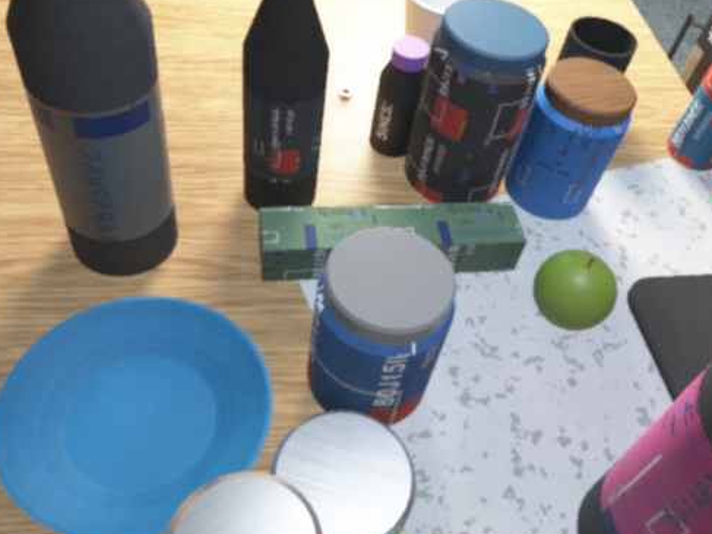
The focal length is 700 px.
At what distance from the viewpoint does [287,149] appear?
1.663 ft

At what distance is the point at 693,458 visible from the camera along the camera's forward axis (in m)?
0.312

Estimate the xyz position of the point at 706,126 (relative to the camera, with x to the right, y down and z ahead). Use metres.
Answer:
(0.320, -0.128, 0.622)

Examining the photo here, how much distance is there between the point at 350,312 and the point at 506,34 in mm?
248

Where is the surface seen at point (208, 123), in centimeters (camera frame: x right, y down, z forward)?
(-13.1, -12.8, 62.3)

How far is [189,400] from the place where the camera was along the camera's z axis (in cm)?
45.2

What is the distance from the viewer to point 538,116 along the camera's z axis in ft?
1.755

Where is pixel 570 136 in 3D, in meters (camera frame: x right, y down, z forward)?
(0.163, -0.099, 0.521)

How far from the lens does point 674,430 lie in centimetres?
33.0

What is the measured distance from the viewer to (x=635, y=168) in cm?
65.3

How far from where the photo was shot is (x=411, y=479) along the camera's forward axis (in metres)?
0.403

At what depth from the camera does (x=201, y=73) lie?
2.183ft

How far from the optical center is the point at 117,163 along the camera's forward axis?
42.8 centimetres

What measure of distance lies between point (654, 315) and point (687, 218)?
13.8 cm
